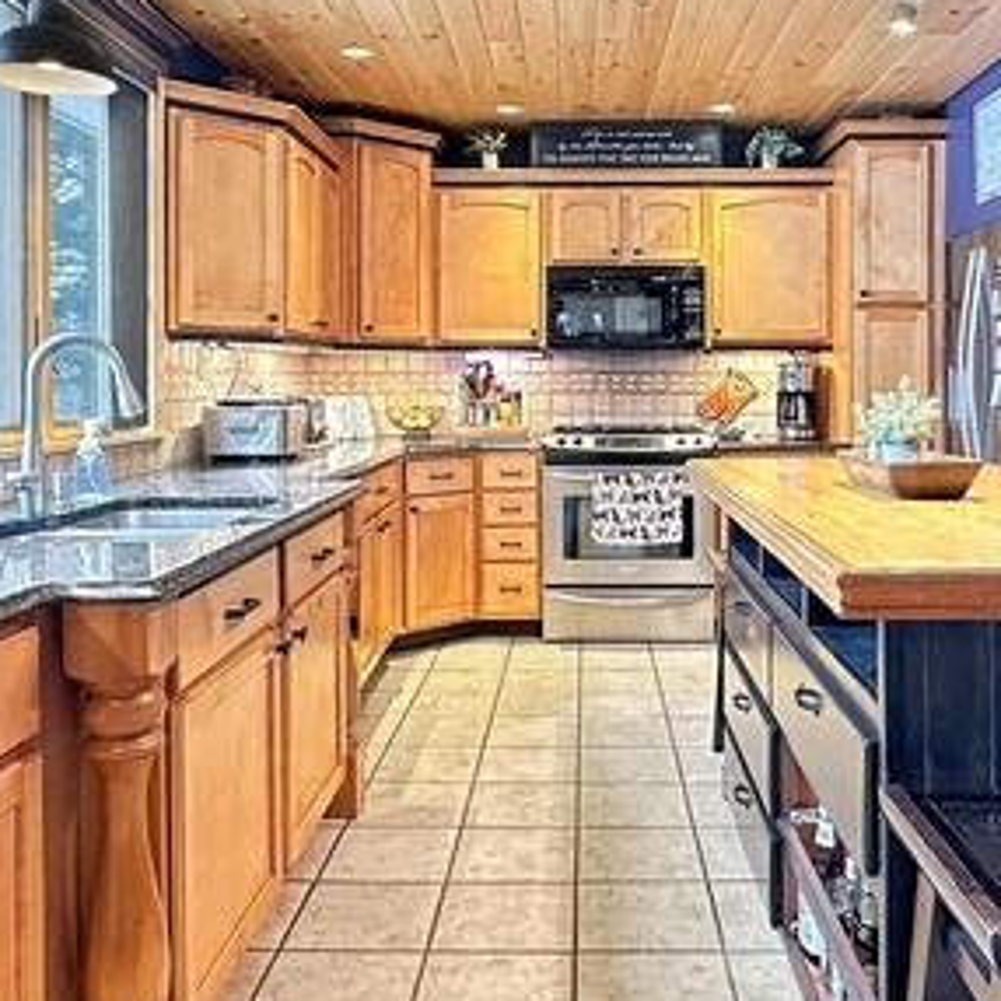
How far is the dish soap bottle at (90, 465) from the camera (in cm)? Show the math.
Edge pixels: (92, 418), (92, 501)
True size ≈ 19.9 cm
Apparent size = 501 - 418 = 83 px
Focal length ≈ 1070 px
Depth = focal length · true size / apparent size = 1070 · 19.9 / 83 = 256.5 cm
